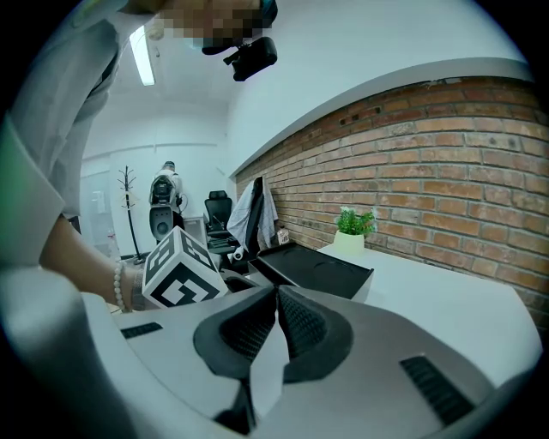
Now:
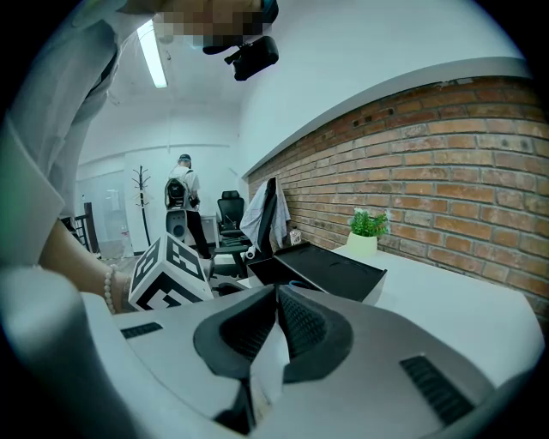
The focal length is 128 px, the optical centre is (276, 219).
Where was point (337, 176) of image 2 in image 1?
[324, 174]
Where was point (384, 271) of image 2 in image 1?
[371, 270]
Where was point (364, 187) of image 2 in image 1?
[351, 185]
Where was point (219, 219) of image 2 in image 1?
[206, 220]
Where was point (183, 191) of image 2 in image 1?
[170, 189]
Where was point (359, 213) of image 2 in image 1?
[346, 211]
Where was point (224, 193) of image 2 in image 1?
[211, 193]
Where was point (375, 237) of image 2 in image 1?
[362, 236]
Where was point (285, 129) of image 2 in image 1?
[272, 127]
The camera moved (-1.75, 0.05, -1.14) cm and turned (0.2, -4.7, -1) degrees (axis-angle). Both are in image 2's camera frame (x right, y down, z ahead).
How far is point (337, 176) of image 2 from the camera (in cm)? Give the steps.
In image 1: (324, 174)
Lens distortion: too large to triangulate
Depth ≈ 70.7 cm
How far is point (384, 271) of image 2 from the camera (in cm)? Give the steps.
In image 1: (371, 270)
Lens distortion: too large to triangulate
Depth ≈ 21.3 cm
